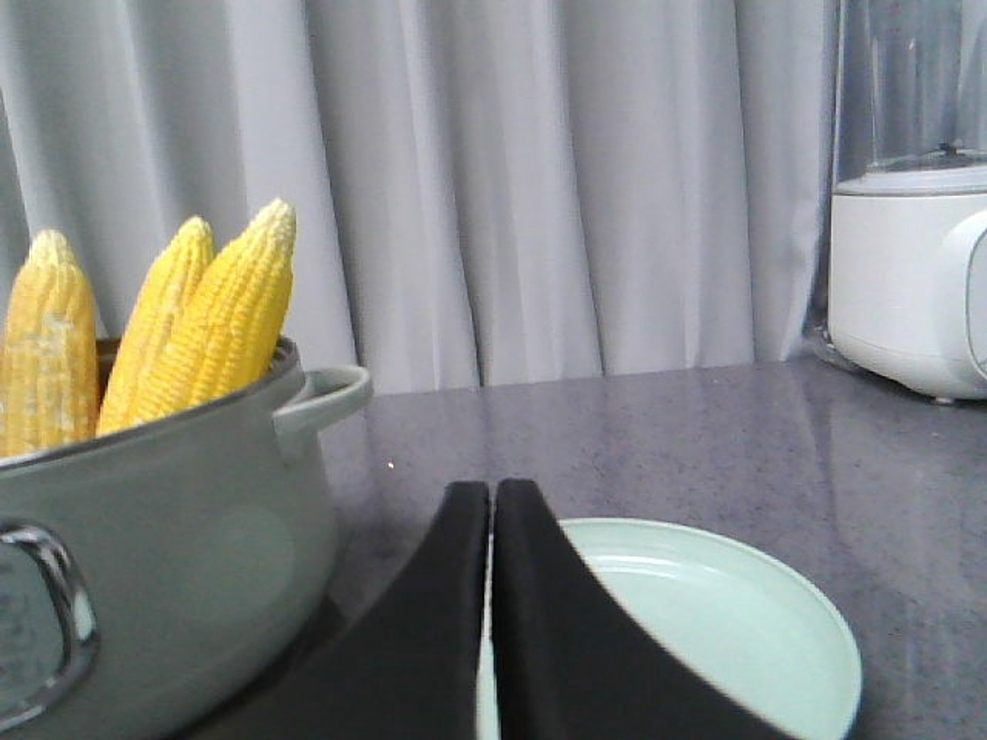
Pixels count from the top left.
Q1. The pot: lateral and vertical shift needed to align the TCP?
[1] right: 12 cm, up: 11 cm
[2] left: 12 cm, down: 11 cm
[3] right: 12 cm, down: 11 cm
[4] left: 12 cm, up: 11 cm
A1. [2] left: 12 cm, down: 11 cm

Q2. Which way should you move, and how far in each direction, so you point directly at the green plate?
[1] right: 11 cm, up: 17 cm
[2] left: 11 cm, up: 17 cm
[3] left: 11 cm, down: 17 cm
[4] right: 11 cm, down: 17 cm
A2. [4] right: 11 cm, down: 17 cm

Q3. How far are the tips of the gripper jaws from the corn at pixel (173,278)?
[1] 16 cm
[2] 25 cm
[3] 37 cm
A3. [3] 37 cm

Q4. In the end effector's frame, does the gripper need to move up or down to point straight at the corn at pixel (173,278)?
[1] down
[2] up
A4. [1] down

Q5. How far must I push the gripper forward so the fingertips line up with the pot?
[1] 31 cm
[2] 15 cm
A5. [2] 15 cm

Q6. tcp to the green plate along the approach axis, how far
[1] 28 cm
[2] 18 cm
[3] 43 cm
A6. [2] 18 cm

